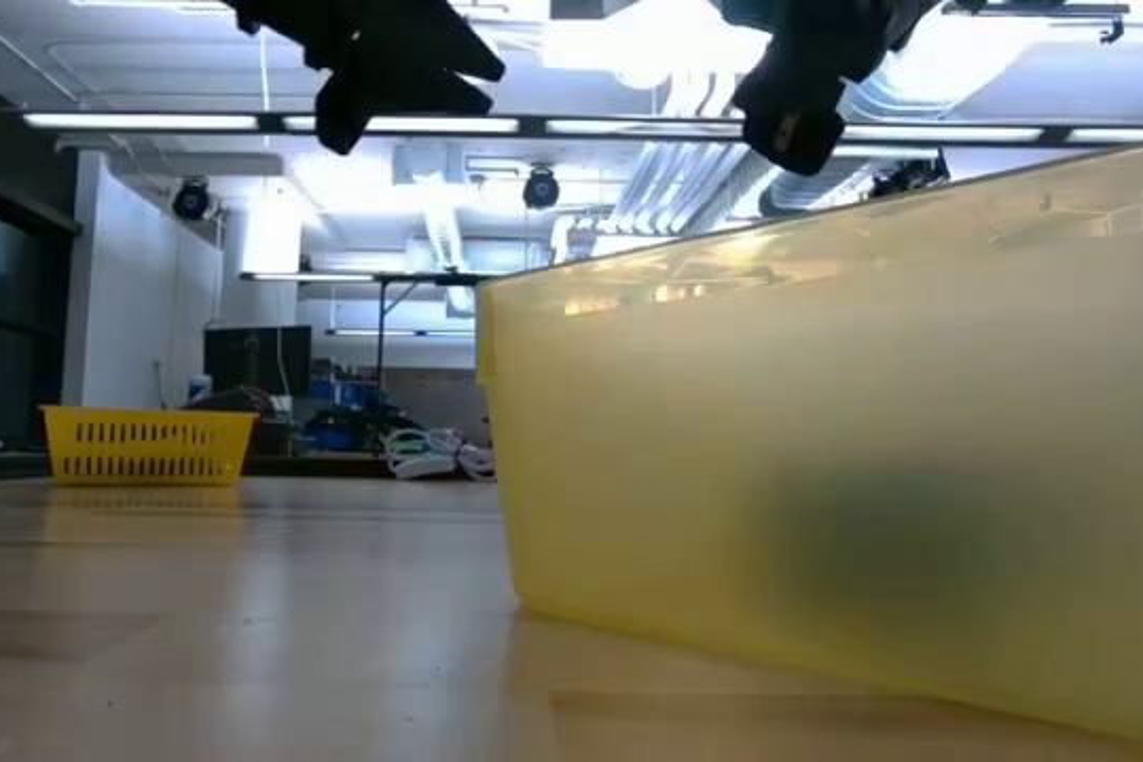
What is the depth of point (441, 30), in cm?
37.4
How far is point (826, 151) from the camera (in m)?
0.479
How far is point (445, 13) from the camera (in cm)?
37.5
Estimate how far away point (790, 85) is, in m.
0.403
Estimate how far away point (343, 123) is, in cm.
43.6
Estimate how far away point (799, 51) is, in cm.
40.5
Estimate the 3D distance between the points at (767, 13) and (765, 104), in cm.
10.0
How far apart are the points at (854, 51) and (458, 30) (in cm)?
22.9
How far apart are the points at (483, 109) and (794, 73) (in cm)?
18.1
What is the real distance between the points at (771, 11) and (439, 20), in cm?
23.6
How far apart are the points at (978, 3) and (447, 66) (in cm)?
36.7
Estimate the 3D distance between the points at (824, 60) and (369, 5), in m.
0.258
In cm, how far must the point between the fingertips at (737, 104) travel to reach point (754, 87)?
1.3
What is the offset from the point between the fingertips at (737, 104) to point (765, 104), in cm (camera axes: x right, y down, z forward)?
1.7, -0.1, 0.2
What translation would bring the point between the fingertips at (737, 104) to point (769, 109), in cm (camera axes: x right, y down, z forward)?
2.1, 0.0, 0.6
